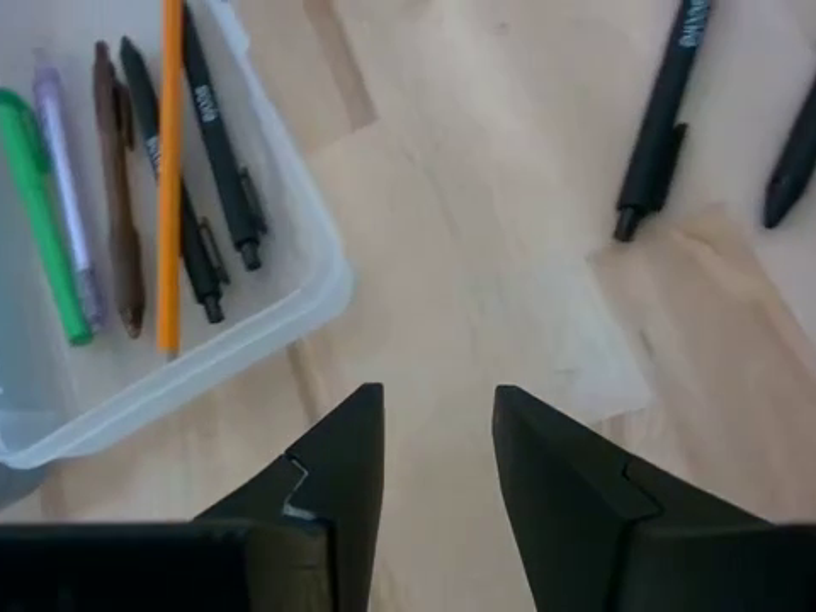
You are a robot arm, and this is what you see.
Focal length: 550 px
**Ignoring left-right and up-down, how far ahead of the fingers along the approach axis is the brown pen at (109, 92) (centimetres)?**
16.5 centimetres

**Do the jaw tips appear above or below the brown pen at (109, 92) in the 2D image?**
below

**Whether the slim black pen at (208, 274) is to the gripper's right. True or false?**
false

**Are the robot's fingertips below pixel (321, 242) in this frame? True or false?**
true

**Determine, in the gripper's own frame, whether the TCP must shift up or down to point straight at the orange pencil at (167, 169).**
up

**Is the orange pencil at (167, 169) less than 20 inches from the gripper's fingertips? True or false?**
true

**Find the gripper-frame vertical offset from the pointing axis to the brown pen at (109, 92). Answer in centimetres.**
6.4 centimetres up

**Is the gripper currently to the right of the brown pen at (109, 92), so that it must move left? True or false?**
true

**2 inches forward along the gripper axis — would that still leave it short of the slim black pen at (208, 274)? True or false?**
true

